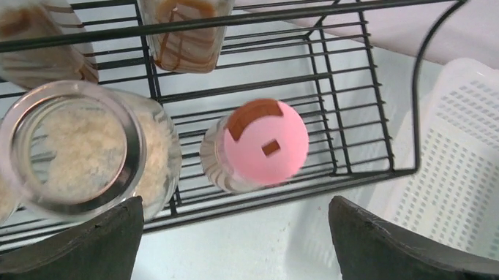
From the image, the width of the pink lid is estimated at 4.6 cm.
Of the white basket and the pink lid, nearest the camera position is the pink lid.
